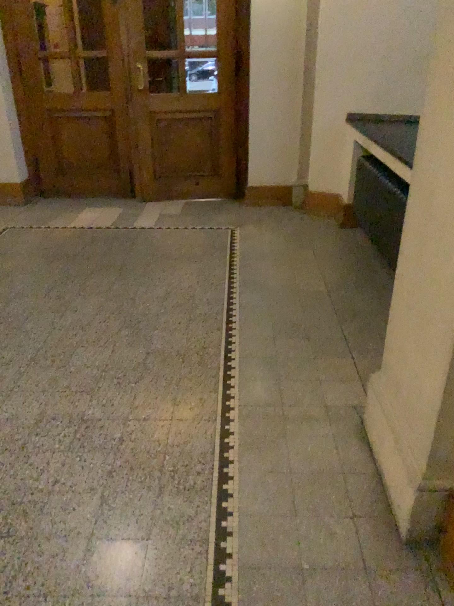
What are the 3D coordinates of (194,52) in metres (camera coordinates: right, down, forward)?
(-0.32, -2.40, 4.91)

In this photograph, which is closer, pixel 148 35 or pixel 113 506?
pixel 113 506

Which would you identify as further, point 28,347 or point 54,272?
point 54,272

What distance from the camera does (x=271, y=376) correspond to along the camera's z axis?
2520 millimetres

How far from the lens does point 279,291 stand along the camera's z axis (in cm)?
340

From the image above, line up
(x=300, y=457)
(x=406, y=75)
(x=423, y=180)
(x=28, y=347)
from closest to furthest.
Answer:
(x=423, y=180)
(x=300, y=457)
(x=28, y=347)
(x=406, y=75)

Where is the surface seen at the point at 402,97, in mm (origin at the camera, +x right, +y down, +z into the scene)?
(1468, -1661, 4176)

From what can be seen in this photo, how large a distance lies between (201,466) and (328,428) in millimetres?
582

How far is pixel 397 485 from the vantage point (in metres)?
1.68

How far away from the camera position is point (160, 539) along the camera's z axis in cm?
168

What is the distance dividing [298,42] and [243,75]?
611 millimetres

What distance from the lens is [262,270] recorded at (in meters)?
3.73

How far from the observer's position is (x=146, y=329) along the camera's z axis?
2.97m

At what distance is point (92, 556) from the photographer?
1.62 m

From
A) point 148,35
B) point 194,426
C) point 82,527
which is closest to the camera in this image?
point 82,527

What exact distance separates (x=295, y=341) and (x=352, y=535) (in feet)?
4.14

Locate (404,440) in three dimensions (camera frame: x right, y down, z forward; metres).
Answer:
(0.59, 0.47, 1.64)

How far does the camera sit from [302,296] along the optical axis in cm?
333

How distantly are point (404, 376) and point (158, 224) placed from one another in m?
3.41

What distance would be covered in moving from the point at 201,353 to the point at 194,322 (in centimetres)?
35

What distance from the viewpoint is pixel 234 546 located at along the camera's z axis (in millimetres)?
1655

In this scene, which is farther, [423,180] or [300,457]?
[300,457]

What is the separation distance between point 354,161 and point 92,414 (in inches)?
111
